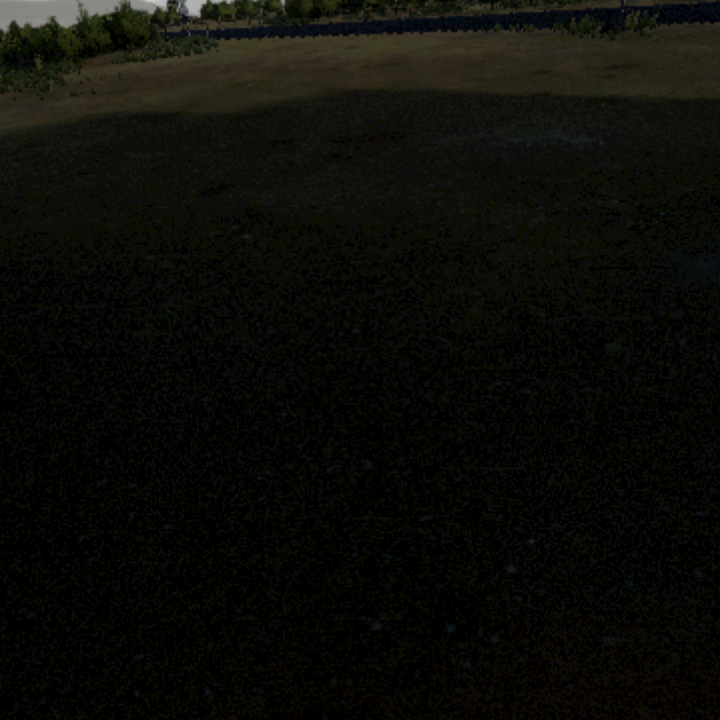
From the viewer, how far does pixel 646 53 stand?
611 inches

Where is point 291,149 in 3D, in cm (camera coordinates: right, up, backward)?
(-107, 322, -1025)

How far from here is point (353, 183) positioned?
793 centimetres

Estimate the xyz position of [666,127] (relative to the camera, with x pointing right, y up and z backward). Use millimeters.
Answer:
(4089, 3076, -8906)

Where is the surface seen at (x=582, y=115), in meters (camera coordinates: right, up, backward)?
(3.42, 3.74, -10.30)

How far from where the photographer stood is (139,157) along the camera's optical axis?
10.9 meters

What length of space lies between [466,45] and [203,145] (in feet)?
42.2

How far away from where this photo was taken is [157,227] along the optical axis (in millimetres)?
7154

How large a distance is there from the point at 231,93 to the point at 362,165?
10.4 metres

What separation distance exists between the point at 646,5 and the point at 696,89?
22042 millimetres

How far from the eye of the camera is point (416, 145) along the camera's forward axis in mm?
9633

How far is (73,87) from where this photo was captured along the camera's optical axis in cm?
2421

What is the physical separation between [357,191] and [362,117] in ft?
17.0

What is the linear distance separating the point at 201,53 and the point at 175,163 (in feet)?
73.8

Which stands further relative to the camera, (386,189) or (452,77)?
(452,77)

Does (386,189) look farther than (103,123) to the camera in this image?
No

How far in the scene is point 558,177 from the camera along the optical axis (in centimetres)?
735

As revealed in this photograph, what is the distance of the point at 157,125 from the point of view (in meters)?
14.1

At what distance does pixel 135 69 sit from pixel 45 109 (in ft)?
31.6

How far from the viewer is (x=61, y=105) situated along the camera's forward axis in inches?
767
